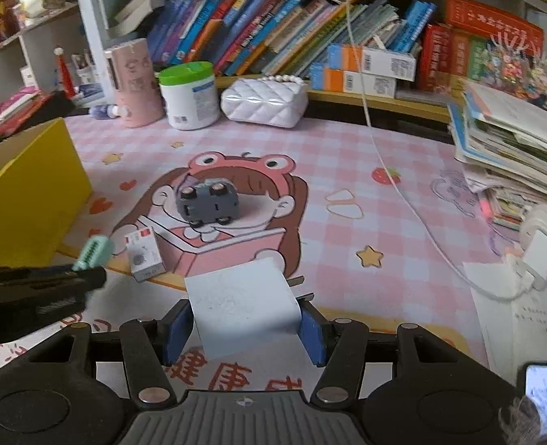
Give an estimate of the distance between the surface at (152, 311) and the surface at (220, 285). Report lengths in millimetres. Don't use digits.

One hundred thirty-seven millimetres

Please compute the straight-line distance between the surface at (416, 27) and the surface at (121, 155). Report lengths in millimetres. Don't use digits.

Five hundred fifty-eight millimetres

What's nearer the camera in this picture, the surface at (220, 285) or the surface at (46, 9)?

The surface at (220, 285)

Which sits closer to the camera, the surface at (416, 27) or the surface at (456, 334), in this frame?

The surface at (456, 334)

distance camera the surface at (152, 311)
Report lengths in millimetres. Don't use digits.

Two hundred thirty-eight millimetres

